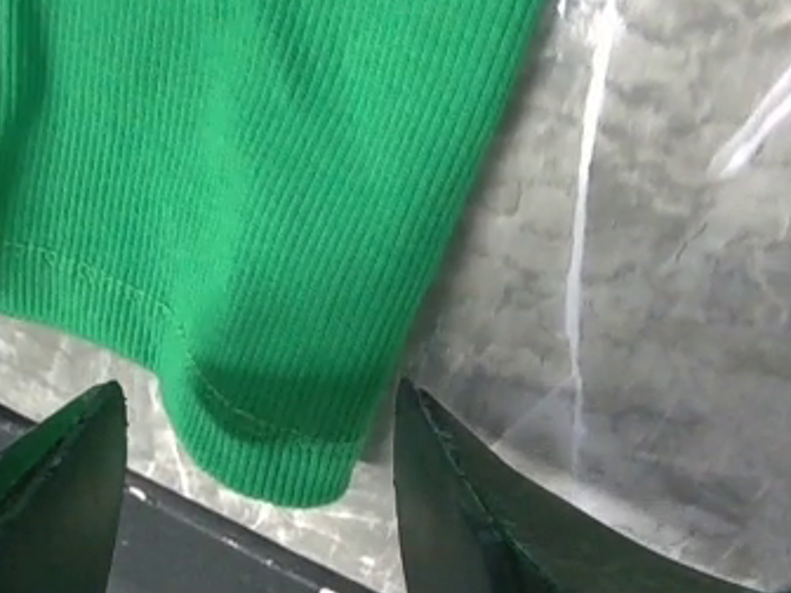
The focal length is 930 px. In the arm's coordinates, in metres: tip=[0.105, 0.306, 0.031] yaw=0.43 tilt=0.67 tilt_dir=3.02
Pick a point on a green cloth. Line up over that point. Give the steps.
Green cloth: at (142, 24)
Where the gripper would land: (267, 400)
Offset right in the picture ~ -0.027 m
Offset up in the picture ~ 0.055 m
Picture right, in the arm's axes = (cos(yaw), sin(yaw)) = (cos(0.43), sin(0.43)) = (0.909, 0.417)
Picture up, in the arm's axes = (-sin(yaw), cos(yaw)) = (-0.417, 0.909)
Move = offset right * picture right + offset up * picture up = -0.027 * (0.909, 0.417) + 0.055 * (-0.417, 0.909) = (-0.047, 0.039) m
New position = tip + move = (0.105, 0.306) + (-0.047, 0.039) = (0.058, 0.345) m
Distance to move = sqrt((-0.047)**2 + 0.039**2) = 0.061 m
Lined up before the move (within 0.02 m)? 0.061 >= 0.02, so no
